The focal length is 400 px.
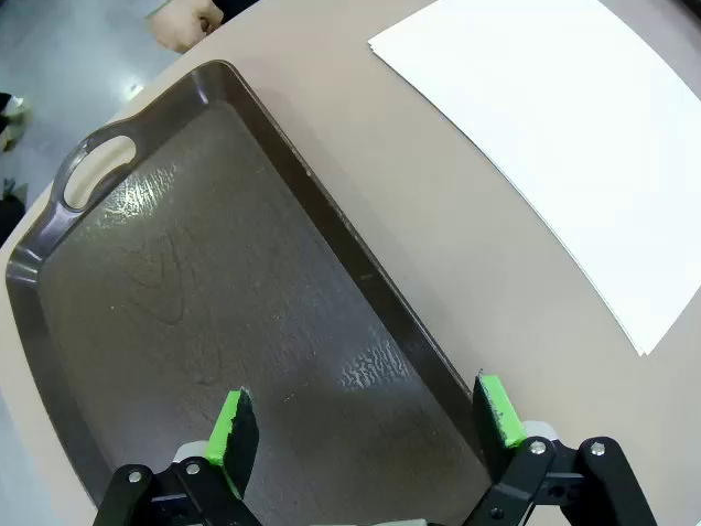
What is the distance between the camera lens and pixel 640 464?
0.658 ft

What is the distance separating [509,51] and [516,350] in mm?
222

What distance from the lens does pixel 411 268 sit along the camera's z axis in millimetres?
247

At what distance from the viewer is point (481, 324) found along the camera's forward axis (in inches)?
9.25

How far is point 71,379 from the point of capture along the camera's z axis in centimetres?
26.5

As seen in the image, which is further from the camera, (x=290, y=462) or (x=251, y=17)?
(x=251, y=17)

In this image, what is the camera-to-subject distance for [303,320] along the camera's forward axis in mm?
245

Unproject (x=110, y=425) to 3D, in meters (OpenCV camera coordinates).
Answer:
(-0.187, 0.126, 0.253)

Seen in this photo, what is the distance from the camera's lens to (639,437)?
20.5cm

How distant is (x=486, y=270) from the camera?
240 mm

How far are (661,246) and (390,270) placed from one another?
0.201m

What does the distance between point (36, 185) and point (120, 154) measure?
175.9 centimetres

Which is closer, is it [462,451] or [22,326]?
[462,451]

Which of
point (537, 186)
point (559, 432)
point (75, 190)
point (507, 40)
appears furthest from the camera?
point (75, 190)

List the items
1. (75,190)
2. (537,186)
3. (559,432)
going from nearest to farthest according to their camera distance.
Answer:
(559,432)
(537,186)
(75,190)

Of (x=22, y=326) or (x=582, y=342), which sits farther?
(x=22, y=326)

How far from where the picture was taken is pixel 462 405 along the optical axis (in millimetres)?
210

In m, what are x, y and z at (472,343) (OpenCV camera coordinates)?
(0.075, 0.049, 0.234)

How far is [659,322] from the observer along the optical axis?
0.708 feet

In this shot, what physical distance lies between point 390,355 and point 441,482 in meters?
0.089

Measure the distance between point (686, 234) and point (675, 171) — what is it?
0.050 metres

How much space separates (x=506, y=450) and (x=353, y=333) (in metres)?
0.151

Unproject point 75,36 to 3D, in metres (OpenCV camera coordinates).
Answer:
(-1.566, -1.293, 1.606)
